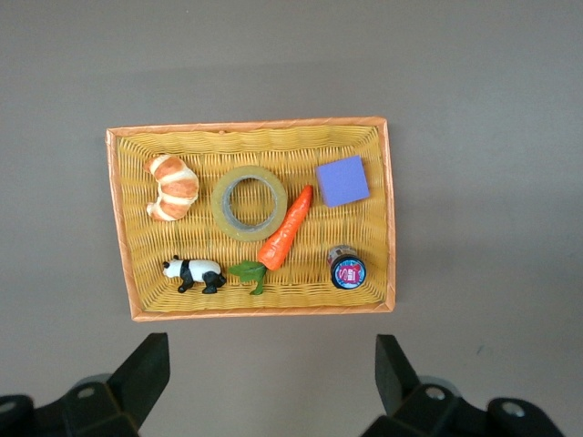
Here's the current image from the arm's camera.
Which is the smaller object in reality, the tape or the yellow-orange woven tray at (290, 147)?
tape
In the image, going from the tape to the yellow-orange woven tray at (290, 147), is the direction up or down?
up
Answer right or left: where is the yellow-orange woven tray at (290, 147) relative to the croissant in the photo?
right
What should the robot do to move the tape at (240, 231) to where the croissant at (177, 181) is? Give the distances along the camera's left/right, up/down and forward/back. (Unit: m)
0.089 to the left, 0.072 up and 0.011 back
